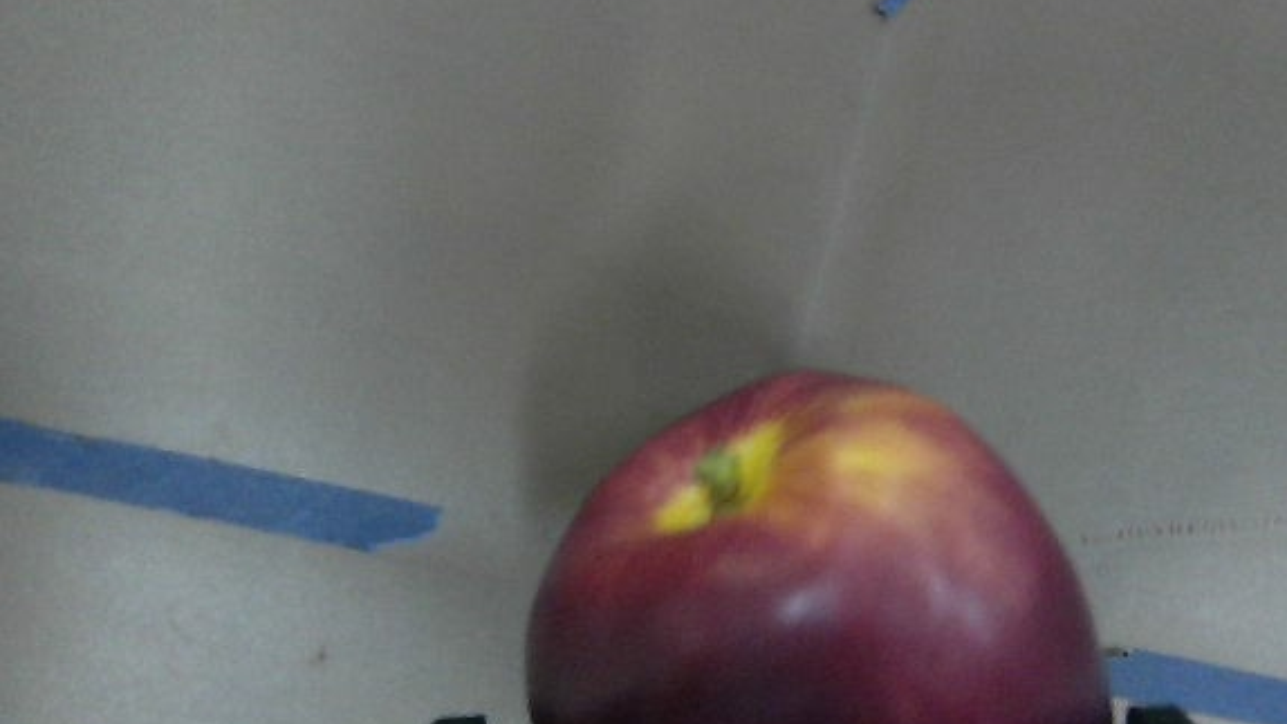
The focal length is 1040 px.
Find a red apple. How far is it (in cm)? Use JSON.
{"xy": [819, 673], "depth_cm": 12.3}
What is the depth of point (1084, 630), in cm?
14.9
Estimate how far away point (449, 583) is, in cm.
17.3
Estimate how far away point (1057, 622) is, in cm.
14.2
